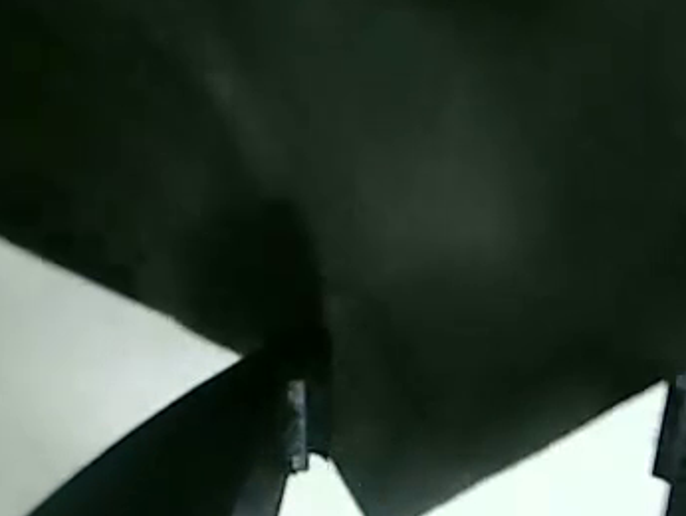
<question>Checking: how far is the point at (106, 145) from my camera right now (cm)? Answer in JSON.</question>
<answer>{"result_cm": 11.6}</answer>
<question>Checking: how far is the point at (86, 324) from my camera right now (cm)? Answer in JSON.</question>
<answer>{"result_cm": 13.9}</answer>
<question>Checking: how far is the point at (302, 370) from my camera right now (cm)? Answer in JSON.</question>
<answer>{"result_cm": 12.7}</answer>
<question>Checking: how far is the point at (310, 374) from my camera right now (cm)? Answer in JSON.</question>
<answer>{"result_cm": 12.7}</answer>
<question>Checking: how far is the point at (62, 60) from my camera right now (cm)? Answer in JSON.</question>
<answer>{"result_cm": 10.9}</answer>
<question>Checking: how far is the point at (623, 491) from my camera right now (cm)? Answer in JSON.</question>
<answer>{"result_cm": 14.7}</answer>
